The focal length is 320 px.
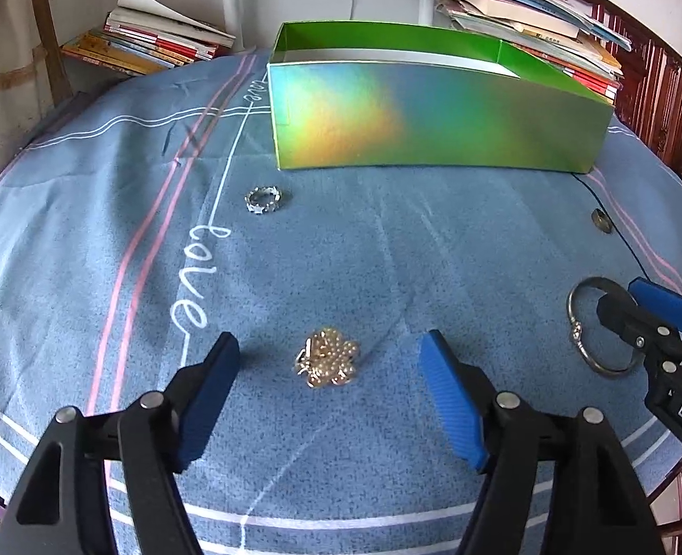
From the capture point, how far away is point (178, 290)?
141 mm

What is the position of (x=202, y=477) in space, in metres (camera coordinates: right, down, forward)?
(-0.049, 0.074, 0.092)

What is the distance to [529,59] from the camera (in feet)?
0.825

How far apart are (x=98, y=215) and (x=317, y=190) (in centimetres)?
15.6

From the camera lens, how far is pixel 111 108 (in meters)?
0.306

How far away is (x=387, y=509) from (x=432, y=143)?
0.202 meters

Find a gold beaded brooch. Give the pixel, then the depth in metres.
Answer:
[327,358], 0.120 metres

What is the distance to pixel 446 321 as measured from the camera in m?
0.135

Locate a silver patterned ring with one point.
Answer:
[263, 200]

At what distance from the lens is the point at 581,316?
135mm

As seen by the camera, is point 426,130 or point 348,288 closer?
point 348,288

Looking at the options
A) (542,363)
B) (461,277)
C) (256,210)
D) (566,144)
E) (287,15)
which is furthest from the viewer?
(287,15)

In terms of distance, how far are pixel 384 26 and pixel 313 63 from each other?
21.7 cm

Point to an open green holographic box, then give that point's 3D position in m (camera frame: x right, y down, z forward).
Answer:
(432, 127), at (0.059, -0.094, 0.183)

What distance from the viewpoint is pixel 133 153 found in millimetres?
221

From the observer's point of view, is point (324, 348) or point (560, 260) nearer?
point (324, 348)

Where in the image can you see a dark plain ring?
(601, 221)

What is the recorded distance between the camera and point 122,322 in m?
0.128

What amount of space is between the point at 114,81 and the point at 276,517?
653 millimetres

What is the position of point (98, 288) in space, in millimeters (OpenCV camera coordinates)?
(-132, 9, 138)

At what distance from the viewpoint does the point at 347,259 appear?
0.156m

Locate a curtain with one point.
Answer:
[0, 54]
